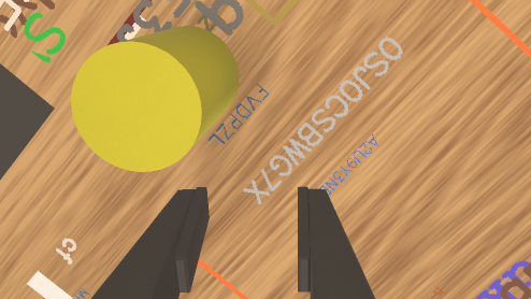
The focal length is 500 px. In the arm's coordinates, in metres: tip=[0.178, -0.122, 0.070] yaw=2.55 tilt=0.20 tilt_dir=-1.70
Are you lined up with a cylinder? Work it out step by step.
Cylinder: pixel (153, 96)
Where the gripper would land: (289, 113)
Gap right in the picture ≈ -0.033 m
Gap up in the picture ≈ 0.017 m
Picture right, in the arm's axes = (cos(yaw), sin(yaw)) = (cos(2.55), sin(2.55)) = (-0.830, 0.558)
Picture up, in the arm's axes = (-sin(yaw), cos(yaw)) = (-0.558, -0.830)
Move = gap right × picture right + gap up × picture up = -0.033 × (-0.830, 0.558) + 0.017 × (-0.558, -0.830) = (0.018, -0.033) m
New position = tip + move = (0.178, -0.122) + (0.018, -0.033) = (0.196, -0.155) m
Distance to move = √(0.018² + (-0.033)²) = 0.038 m
Lined up (within 0.02 m)? 0.038 ≥ 0.02, so no
